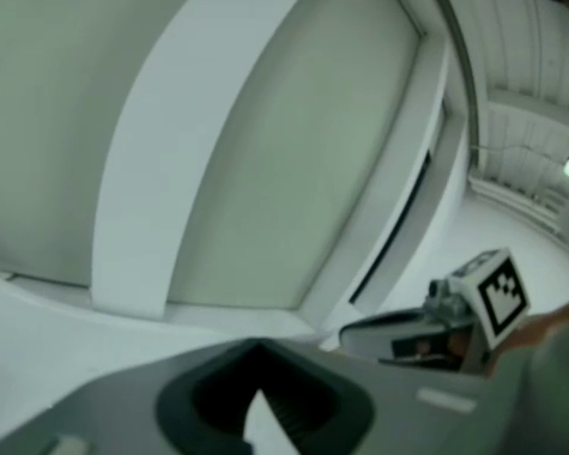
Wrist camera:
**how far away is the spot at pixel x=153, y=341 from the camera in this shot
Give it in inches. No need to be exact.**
The spot at pixel x=153, y=341 lies at roughly 14 in from the camera.

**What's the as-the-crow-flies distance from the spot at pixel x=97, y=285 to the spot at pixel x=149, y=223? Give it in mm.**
In the real scene, the spot at pixel x=97, y=285 and the spot at pixel x=149, y=223 are separated by 219 mm, point to point.

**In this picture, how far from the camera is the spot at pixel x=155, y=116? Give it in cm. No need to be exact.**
The camera is separated from the spot at pixel x=155, y=116 by 27 cm.

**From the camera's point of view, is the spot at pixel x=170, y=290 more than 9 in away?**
yep

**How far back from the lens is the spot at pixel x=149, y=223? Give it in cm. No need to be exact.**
From where the picture was taken, the spot at pixel x=149, y=223 is about 33 cm away.

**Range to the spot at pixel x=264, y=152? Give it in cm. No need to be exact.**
The distance from the camera to the spot at pixel x=264, y=152 is 60 cm.

